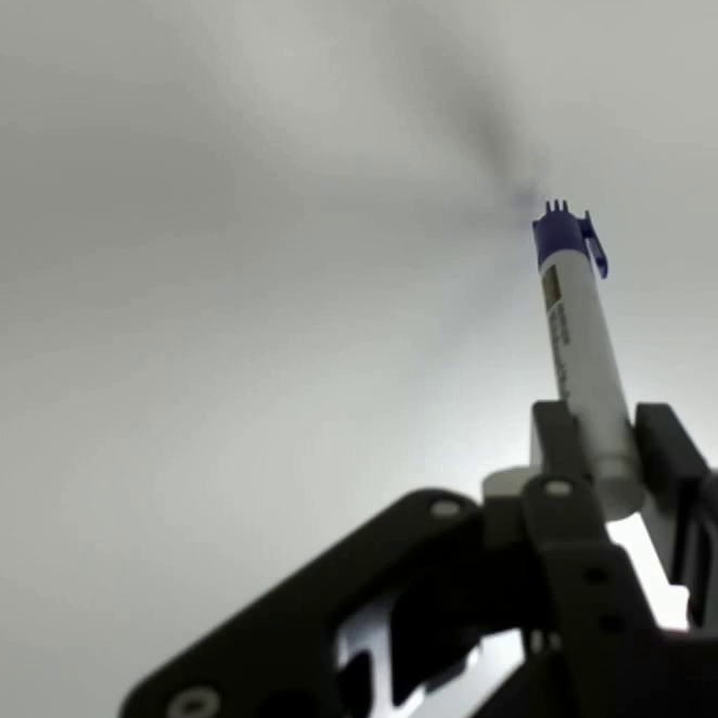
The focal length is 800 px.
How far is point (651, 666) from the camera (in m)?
0.081
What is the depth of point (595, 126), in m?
0.258
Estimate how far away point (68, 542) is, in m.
0.233
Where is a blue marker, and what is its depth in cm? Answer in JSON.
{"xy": [563, 233], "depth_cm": 23.1}
